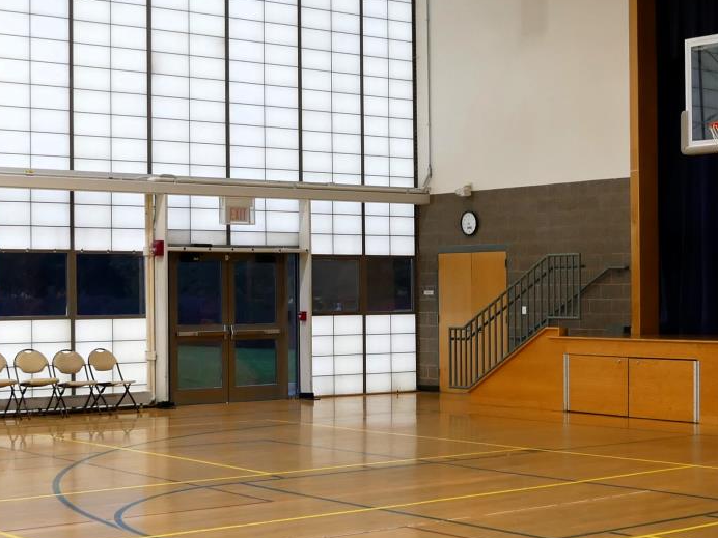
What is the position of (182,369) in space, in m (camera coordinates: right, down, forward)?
(-2.47, 1.41, 19.58)

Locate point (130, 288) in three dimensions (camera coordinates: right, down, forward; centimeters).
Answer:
(-310, 27, 1905)

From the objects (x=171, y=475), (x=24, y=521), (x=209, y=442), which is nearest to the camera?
(x=24, y=521)

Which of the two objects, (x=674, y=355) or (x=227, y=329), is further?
(x=227, y=329)

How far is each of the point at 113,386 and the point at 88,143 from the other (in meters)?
3.25

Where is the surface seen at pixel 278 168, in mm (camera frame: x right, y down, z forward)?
(-1170, -1481, 20425)

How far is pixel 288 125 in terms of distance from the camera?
67.5 ft

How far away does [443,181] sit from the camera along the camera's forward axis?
21409 mm

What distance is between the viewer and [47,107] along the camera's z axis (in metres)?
18.4

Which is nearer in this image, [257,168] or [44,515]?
[44,515]

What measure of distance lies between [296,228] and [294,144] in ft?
4.12

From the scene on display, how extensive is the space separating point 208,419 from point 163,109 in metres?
4.58

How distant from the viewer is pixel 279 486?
11.0 meters

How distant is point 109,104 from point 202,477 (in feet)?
27.8

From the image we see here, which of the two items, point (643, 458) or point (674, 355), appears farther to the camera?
point (674, 355)

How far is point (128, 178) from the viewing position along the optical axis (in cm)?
1856

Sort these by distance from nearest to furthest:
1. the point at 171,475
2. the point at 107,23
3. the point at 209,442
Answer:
the point at 171,475
the point at 209,442
the point at 107,23

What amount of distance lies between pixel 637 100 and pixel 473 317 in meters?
4.21

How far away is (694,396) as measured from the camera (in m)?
15.8

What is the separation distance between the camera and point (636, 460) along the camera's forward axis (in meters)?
12.4

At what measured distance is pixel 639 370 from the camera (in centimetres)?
1654

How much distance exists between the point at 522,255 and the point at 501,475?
8667 millimetres

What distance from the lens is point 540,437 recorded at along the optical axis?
47.9ft
